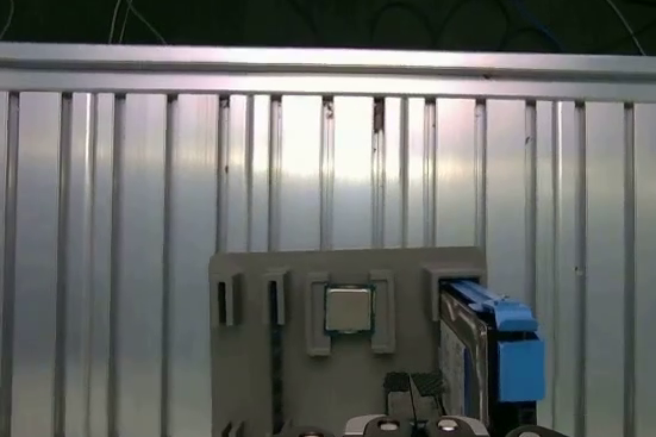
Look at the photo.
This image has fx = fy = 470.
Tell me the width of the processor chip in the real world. 1.3 inches
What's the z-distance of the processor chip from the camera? 13.4 inches
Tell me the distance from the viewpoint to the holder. 13.8 inches
